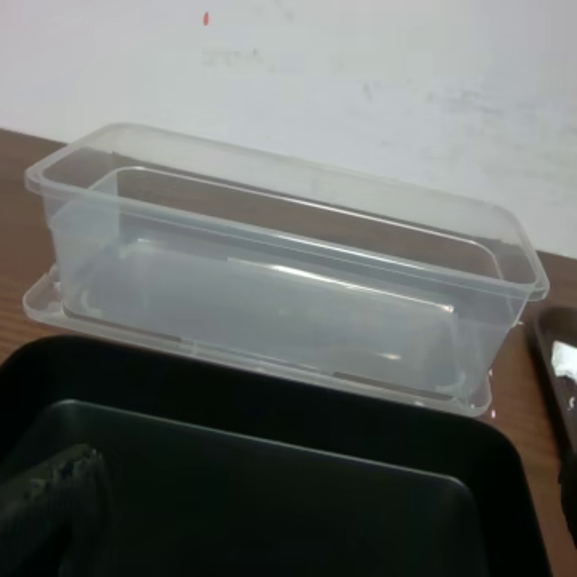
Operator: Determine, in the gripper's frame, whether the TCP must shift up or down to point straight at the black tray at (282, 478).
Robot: Go down.
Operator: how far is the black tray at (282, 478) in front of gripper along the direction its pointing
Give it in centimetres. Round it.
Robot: 14 cm ahead.
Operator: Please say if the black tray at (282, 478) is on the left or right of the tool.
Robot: Hmm, left.
